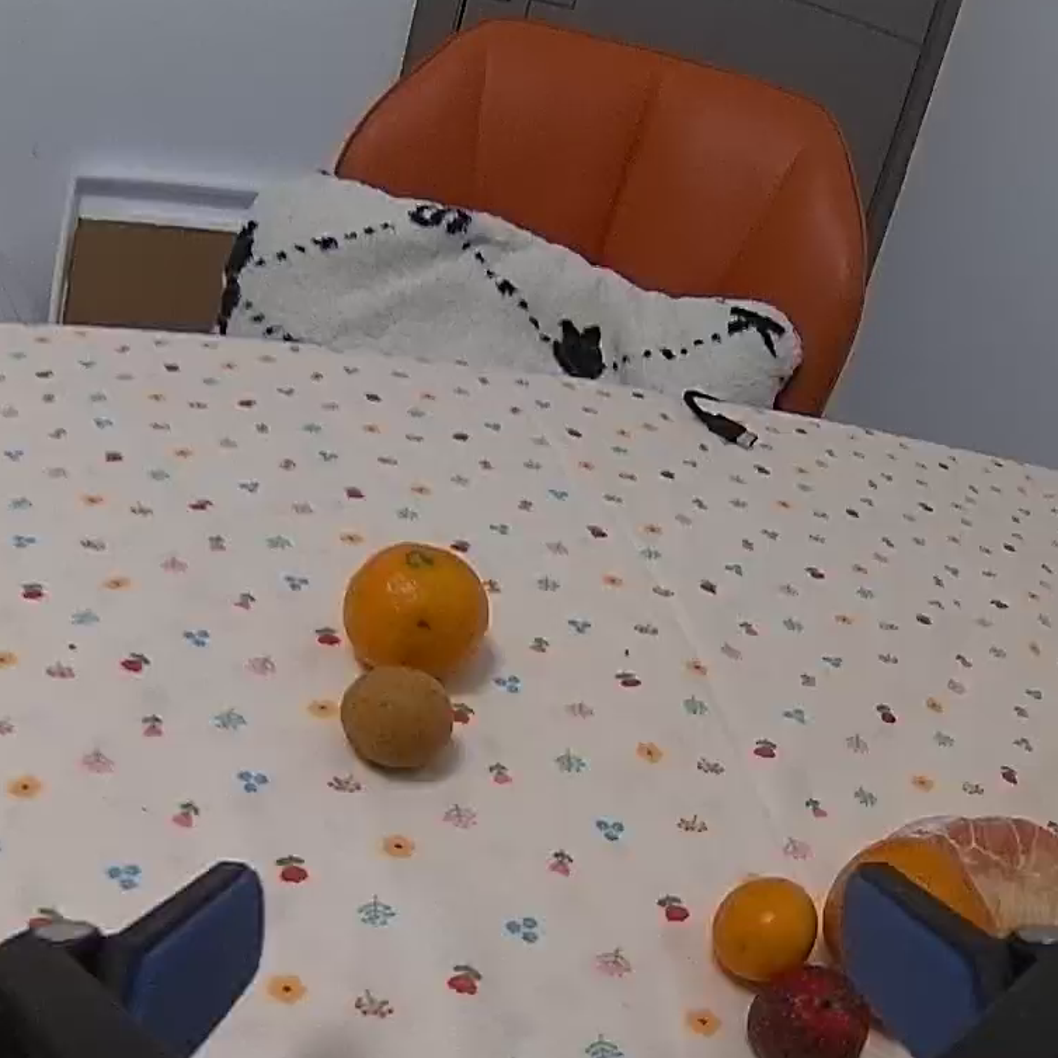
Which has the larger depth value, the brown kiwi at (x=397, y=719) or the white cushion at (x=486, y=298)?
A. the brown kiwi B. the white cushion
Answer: B
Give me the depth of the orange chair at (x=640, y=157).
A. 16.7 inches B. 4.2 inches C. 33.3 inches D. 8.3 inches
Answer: C
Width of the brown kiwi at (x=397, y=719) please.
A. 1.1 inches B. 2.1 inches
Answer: A
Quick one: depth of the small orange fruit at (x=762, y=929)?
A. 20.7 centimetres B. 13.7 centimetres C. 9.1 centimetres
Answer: A
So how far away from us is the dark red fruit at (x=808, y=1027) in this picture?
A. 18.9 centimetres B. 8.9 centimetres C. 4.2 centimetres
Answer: A
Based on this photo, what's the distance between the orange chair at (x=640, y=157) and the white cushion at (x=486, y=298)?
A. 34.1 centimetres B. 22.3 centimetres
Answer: B
